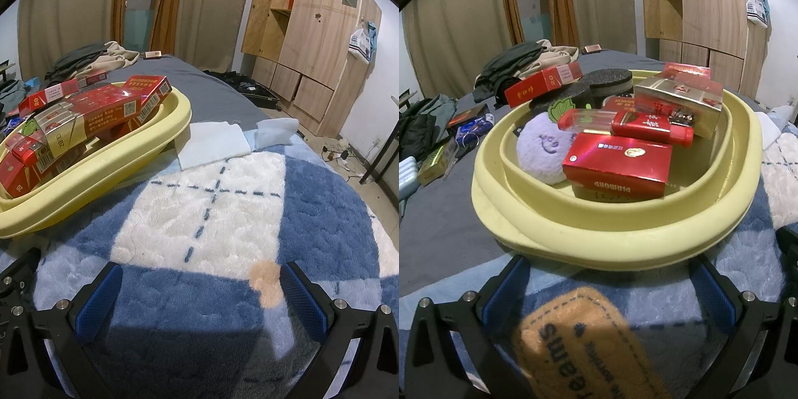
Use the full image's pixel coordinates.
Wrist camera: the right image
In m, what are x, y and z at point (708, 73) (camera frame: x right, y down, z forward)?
(0.119, -0.142, 0.149)

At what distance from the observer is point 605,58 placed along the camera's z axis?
41.1 cm

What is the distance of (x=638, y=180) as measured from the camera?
0.088 m

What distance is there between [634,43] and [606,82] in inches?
84.76

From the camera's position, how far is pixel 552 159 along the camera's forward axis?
0.436ft

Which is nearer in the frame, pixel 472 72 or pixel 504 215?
pixel 504 215

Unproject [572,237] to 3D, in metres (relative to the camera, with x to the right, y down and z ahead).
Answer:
(-0.011, 0.016, 0.080)

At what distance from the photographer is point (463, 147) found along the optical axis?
0.224m

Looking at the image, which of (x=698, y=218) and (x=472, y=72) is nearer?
(x=698, y=218)

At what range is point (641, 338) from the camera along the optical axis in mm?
76

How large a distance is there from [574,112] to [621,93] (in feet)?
0.349

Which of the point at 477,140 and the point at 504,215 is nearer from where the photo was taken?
the point at 504,215

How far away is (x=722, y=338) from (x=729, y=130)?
14.7 cm

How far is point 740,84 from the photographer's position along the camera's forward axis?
0.991 m

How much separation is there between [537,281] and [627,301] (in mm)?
55

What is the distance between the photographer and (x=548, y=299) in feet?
0.314

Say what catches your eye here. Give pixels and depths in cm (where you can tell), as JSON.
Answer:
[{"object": "red clear-capped lighter", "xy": [625, 124]}, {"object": "blue-and-white fleece blanket", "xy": [671, 307], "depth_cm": 8.4}, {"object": "grey sheet", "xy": [441, 221]}, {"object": "gold-sided carton", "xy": [680, 97], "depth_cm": 9.0}, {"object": "lilac plush ball", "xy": [542, 147], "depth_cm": 13.3}, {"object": "pale yellow oval plastic basin", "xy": [610, 245], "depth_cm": 7.4}]

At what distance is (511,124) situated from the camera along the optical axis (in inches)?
7.45
